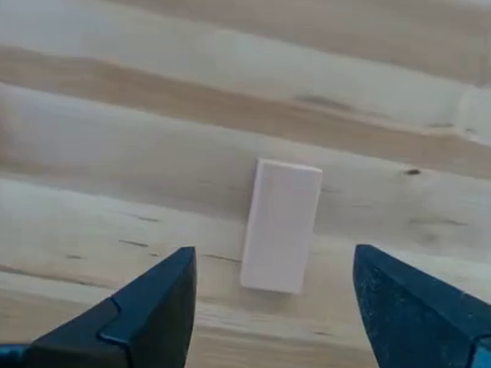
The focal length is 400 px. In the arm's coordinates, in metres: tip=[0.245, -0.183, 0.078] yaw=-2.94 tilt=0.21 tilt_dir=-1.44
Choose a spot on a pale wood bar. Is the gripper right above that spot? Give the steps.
Pale wood bar: pixel (280, 228)
Going straight down, the gripper lands at: (259, 203)
Gap right in the picture ≈ 0.011 m
Gap up in the picture ≈ -0.013 m
Picture right, in the arm's axes = (cos(yaw), sin(yaw)) = (cos(-2.94), sin(-2.94)) = (-0.980, -0.200)
Picture up, in the arm's axes = (-sin(yaw), cos(yaw)) = (0.200, -0.980)
Move = gap right * picture right + gap up * picture up = 0.011 * (-0.980, -0.200) + (-0.013) * (0.200, -0.980) = (-0.013, 0.011) m
New position = tip + move = (0.245, -0.183) + (-0.013, 0.011) = (0.232, -0.172) m
Length of the move = sqrt((-0.013)^2 + 0.011^2) = 0.017 m
Lined up (within 0.02 m)? 0.017 < 0.02, so yes
